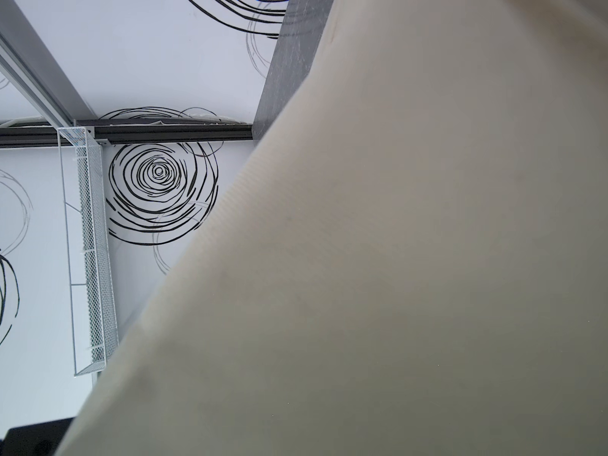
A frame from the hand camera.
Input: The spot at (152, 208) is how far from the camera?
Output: Approximately 606 millimeters.
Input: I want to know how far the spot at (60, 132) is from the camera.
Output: Approximately 493 millimeters.
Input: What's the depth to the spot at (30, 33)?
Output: Approximately 368 millimeters.
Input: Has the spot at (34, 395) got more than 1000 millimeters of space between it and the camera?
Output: No.
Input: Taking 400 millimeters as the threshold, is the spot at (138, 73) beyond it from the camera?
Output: Yes.
